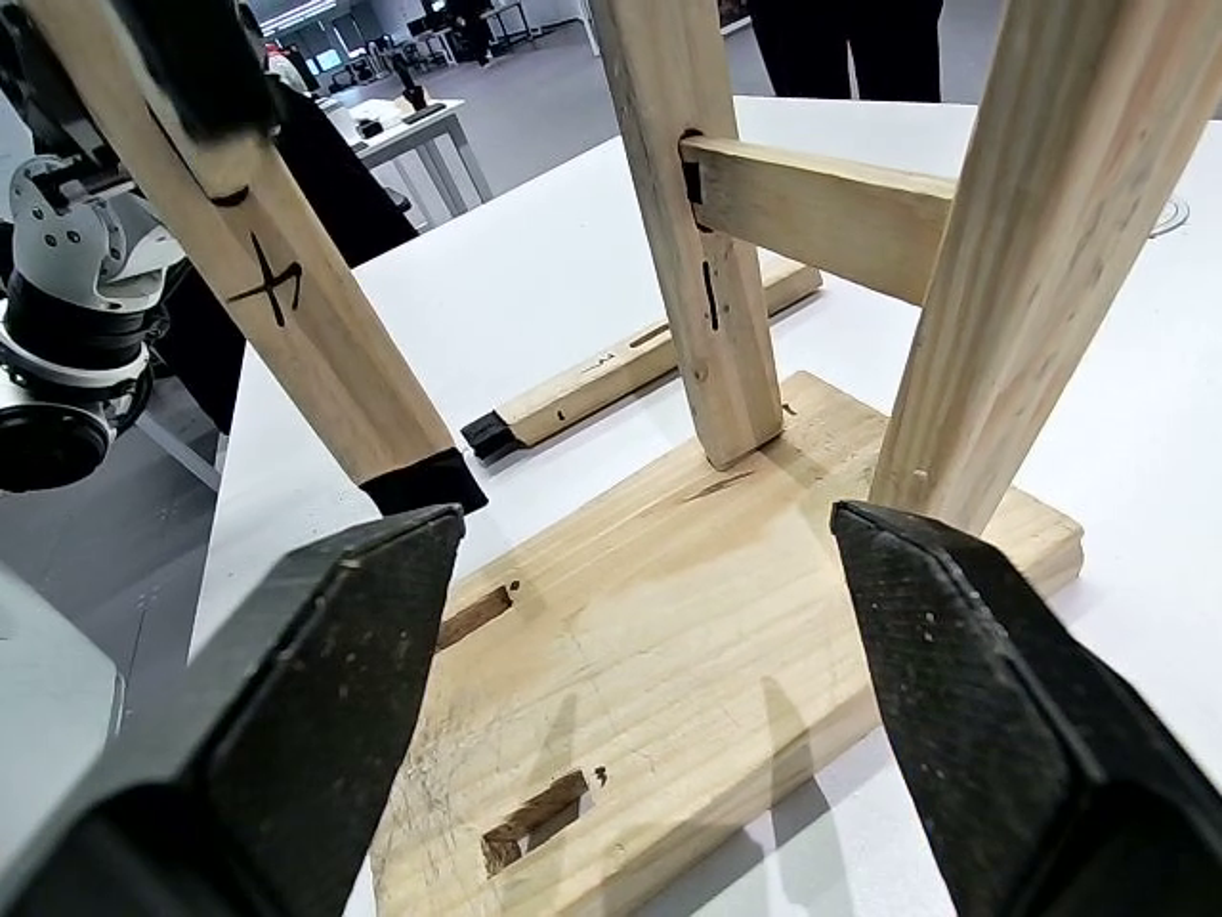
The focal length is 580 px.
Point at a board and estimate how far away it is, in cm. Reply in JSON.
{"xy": [652, 667], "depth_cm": 19.6}
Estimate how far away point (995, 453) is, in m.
0.132
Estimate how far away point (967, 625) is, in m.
0.063
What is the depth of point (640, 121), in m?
0.171
